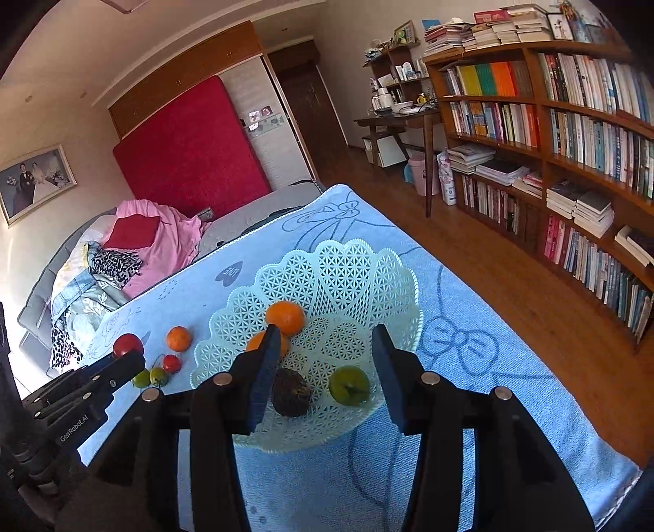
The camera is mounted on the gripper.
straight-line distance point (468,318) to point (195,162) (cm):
324
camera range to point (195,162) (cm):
261
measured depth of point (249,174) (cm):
282
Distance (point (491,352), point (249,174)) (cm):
310
